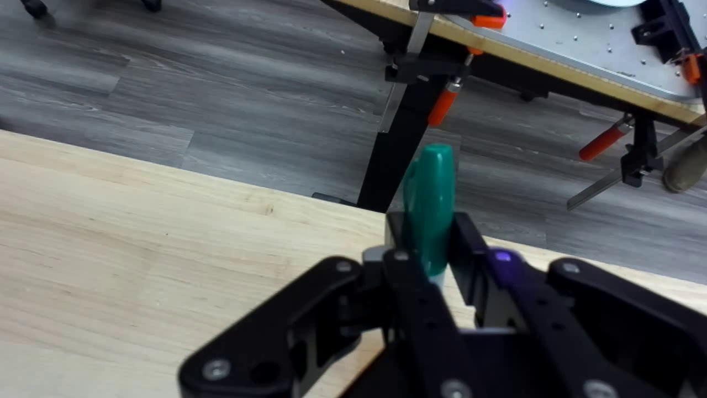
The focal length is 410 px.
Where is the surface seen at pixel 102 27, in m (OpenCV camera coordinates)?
(-0.926, -0.630, 1.484)

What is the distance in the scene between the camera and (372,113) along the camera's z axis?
4.842 ft

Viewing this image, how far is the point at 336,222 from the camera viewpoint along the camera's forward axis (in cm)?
33.8

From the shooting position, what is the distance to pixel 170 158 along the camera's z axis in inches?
51.20

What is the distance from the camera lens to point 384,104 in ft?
4.913

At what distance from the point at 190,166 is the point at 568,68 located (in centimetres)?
113.9

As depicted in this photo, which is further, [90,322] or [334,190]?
[334,190]

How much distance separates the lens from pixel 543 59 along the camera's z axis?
1.493 ft

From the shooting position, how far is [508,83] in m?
0.511

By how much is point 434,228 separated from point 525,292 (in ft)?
0.189

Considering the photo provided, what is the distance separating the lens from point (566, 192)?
57.26 inches

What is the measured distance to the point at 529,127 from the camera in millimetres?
1542

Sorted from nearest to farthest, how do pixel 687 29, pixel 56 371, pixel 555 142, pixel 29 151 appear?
pixel 56 371, pixel 29 151, pixel 687 29, pixel 555 142

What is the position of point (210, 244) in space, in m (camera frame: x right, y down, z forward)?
(-0.114, 0.035, 0.318)

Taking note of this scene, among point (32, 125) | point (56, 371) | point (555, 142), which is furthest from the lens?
point (555, 142)

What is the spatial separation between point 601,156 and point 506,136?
37.5cm

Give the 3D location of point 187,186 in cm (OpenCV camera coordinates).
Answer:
(-13.9, -1.1, 33.5)

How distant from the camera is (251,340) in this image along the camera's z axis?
0.294 feet

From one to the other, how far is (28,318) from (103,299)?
48 mm

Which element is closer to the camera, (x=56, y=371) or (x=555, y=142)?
(x=56, y=371)

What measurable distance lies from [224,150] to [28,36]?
0.834 meters

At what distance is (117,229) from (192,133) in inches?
44.21

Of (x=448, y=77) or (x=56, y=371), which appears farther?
(x=448, y=77)
